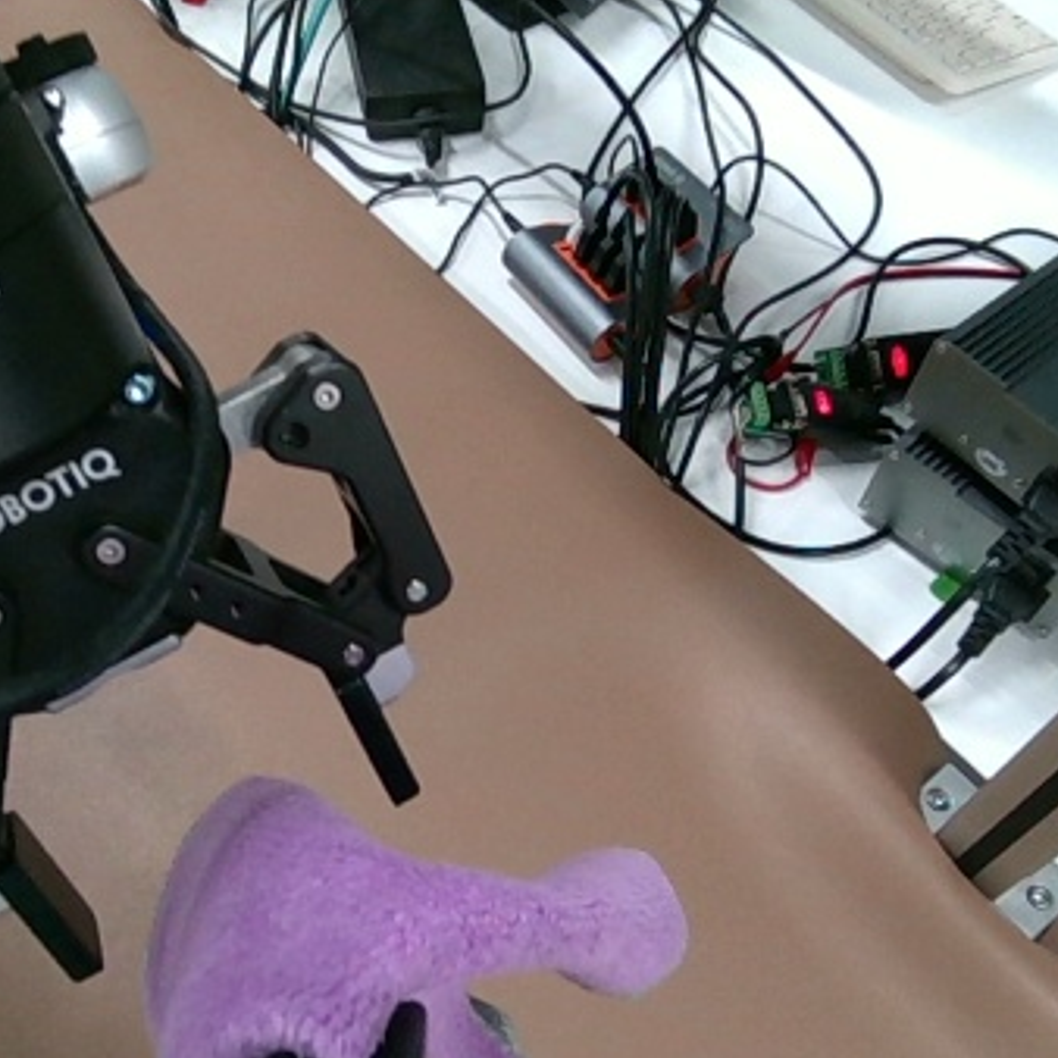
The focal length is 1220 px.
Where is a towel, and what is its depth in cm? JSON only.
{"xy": [302, 928], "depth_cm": 16.4}
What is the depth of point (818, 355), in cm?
70.0
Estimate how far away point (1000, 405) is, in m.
0.565
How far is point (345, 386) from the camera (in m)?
0.245
